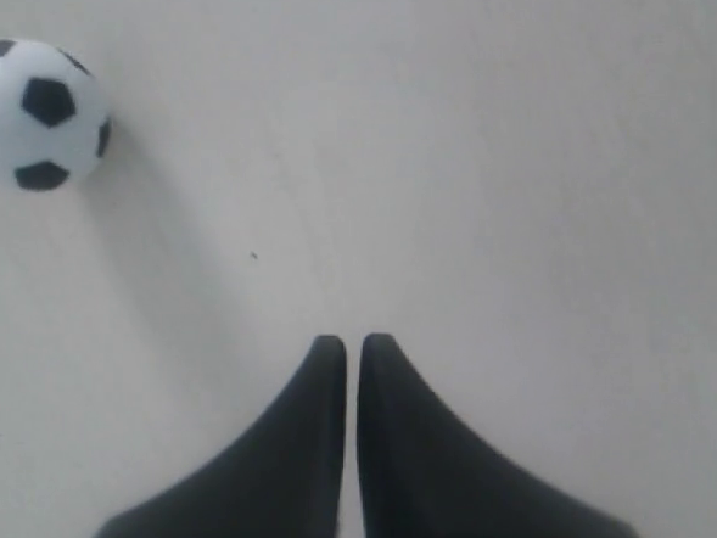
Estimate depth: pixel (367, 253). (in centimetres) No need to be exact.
15 centimetres
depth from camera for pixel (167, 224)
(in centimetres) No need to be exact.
16 centimetres
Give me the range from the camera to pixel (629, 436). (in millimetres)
140 millimetres
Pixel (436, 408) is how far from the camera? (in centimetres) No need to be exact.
9 centimetres
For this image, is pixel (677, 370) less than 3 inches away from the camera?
Nope
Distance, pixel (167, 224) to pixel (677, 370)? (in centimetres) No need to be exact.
13 centimetres
